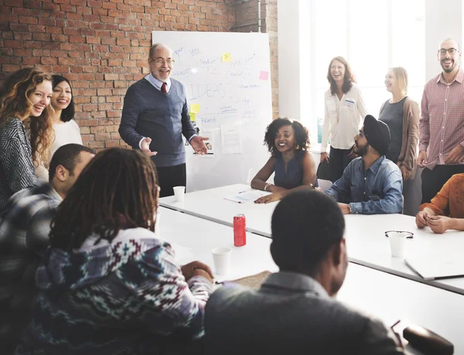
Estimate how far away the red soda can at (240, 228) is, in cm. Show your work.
Endpoints: (239, 214), (240, 246)
Actual size ≈ 15.9 cm
Size in the image = √((240 − 239)² + (246 − 214)²) = 32 px
Focal length ≈ 460 px
Distance from the camera = focal length × actual size / size in the image = 460 × 15.9 / 32 = 228.6 cm
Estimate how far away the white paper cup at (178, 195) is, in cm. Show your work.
Endpoints: (179, 186), (179, 202)
Actual size ≈ 11.3 cm
Size in the image = 202 − 186 = 16 px
Distance from the camera = focal length × actual size / size in the image = 460 × 11.3 / 16 = 324.9 cm
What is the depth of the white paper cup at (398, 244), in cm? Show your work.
Endpoints: (397, 232), (397, 258)
Actual size ≈ 11.0 cm
Size in the image = 258 − 232 = 26 px
Distance from the camera = focal length × actual size / size in the image = 460 × 11.0 / 26 = 194.6 cm
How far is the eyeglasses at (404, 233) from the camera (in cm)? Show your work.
Endpoints: (384, 233), (414, 235)
Actual size ≈ 14.4 cm
Size in the image = √((414 − 384)² + (235 − 233)²) = 30 px
Distance from the camera = focal length × actual size / size in the image = 460 × 14.4 / 30 = 220.8 cm
